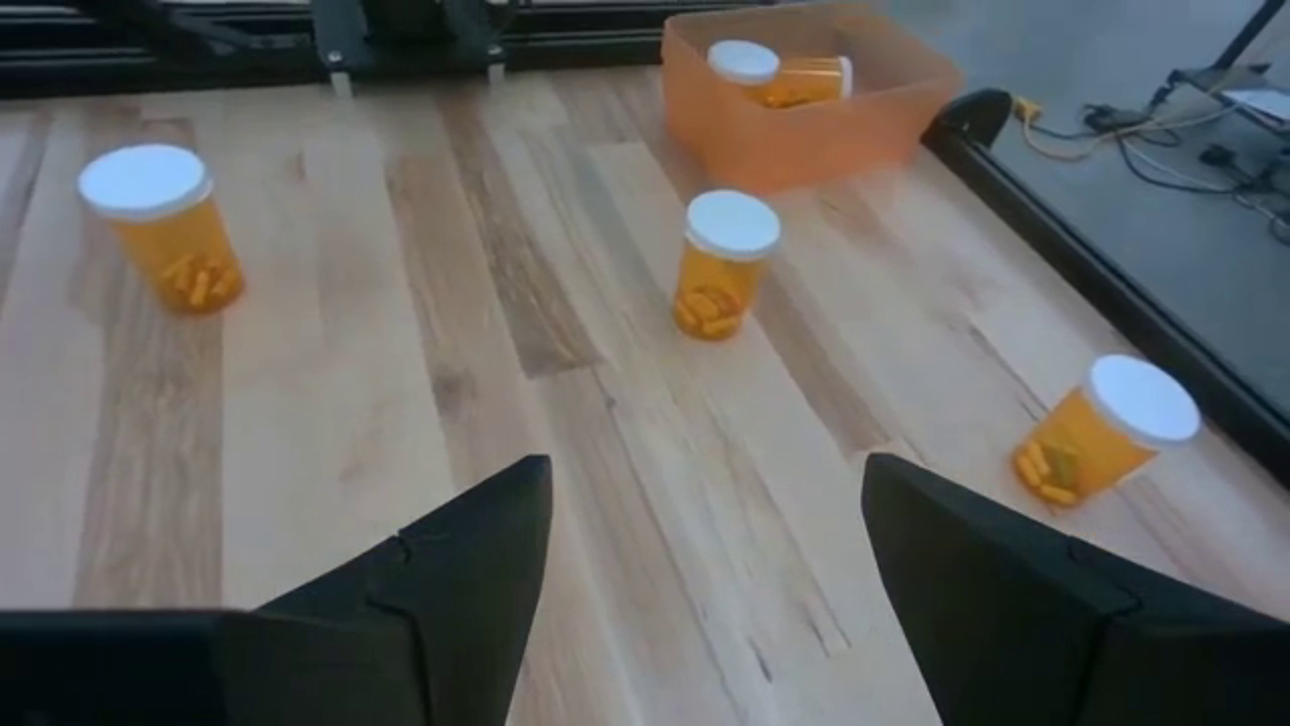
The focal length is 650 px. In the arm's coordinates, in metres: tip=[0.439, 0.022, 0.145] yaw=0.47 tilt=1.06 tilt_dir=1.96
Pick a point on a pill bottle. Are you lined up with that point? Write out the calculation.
Pill bottle: at (146, 184)
Going straight down, the gripper lands at: (611, 703)
Gap right in the picture ≈ -0.210 m
Gap up in the picture ≈ 0.175 m
Picture right, in the arm's axes = (cos(yaw), sin(yaw)) = (cos(0.47), sin(0.47)) = (0.892, 0.453)
Picture up, in the arm's axes = (-sin(yaw), cos(yaw)) = (-0.453, 0.892)
Move = gap right × picture right + gap up × picture up = -0.210 × (0.892, 0.453) + 0.175 × (-0.453, 0.892) = (-0.267, 0.061) m
Goal = tip + move = (0.439, 0.022) + (-0.267, 0.061) = (0.172, 0.083) m
Length of the move = √((-0.267)² + 0.061²) = 0.274 m
Lined up (within 0.02 m)? 0.274 ≥ 0.02, so no
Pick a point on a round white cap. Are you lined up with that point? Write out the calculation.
Round white cap: at (1135, 394)
Going straight down, the gripper lands at: (611, 703)
Gap right in the picture ≈ 0.213 m
Gap up in the picture ≈ 0.110 m
Picture right, in the arm's axes = (cos(yaw), sin(yaw)) = (cos(0.47), sin(0.47)) = (0.892, 0.453)
Picture up, in the arm's axes = (-sin(yaw), cos(yaw)) = (-0.453, 0.892)
Move = gap right × picture right + gap up × picture up = 0.213 × (0.892, 0.453) + 0.110 × (-0.453, 0.892) = (0.140, 0.195) m
Goal = tip + move = (0.439, 0.022) + (0.140, 0.195) = (0.579, 0.217) m
Length of the move = √(0.140² + 0.195²) = 0.240 m
Lined up (within 0.02 m)? 0.240 ≥ 0.02, so no
